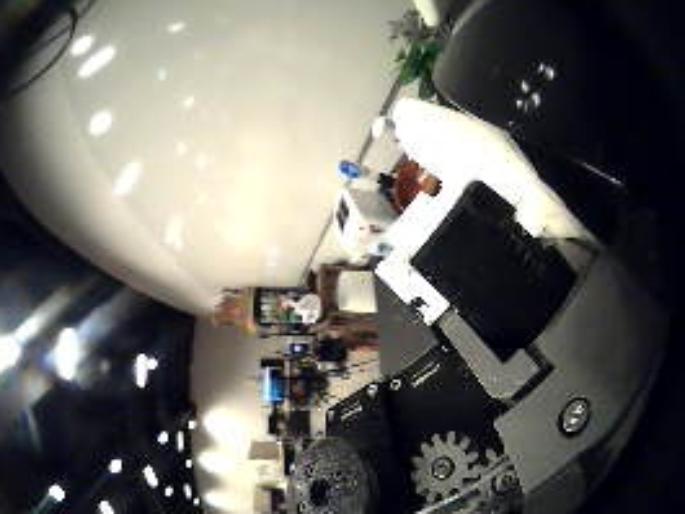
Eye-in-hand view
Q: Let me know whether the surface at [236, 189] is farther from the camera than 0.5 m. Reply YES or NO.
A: YES
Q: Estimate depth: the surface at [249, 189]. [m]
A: 0.86 m
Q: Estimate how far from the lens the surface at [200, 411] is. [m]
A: 3.46 m
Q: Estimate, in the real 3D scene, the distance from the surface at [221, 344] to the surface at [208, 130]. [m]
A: 5.92 m
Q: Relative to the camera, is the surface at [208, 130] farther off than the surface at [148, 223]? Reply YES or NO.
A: NO
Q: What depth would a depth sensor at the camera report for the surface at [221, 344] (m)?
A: 4.66 m
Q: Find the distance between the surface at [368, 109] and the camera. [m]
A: 0.57 m
